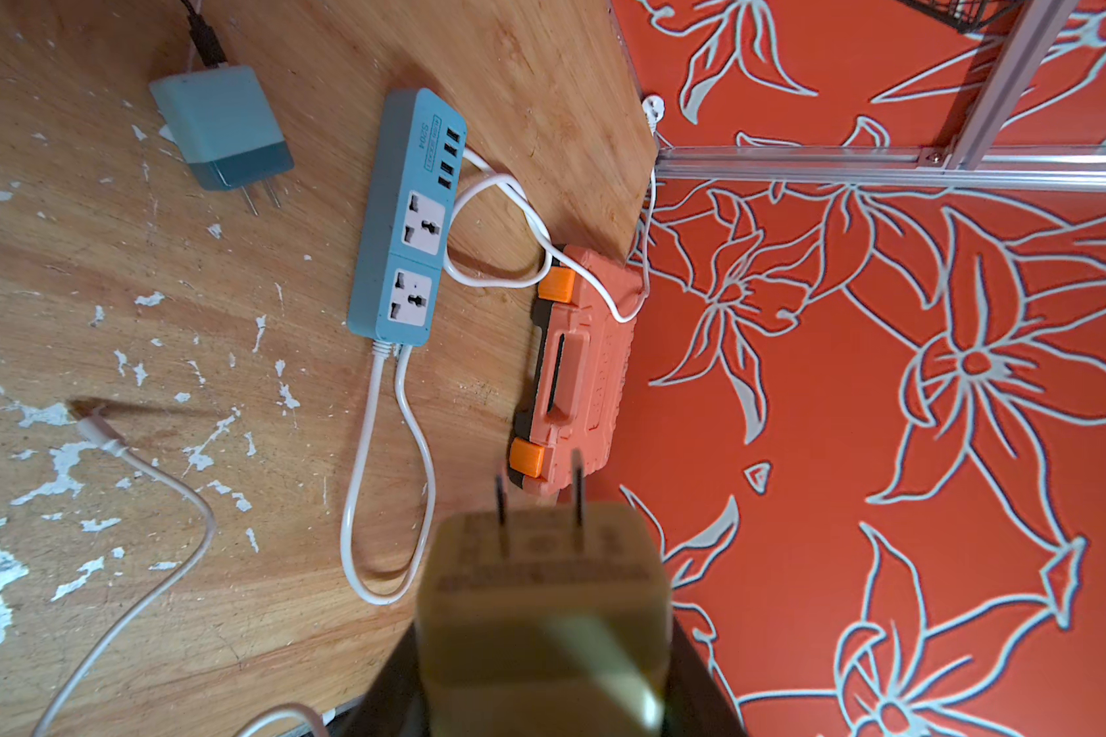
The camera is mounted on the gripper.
How wide must the gripper open to fit around the blue power strip?
Answer:
5.6 cm
How much distance separates the camera from the blue power strip?
Answer:
29.1 cm
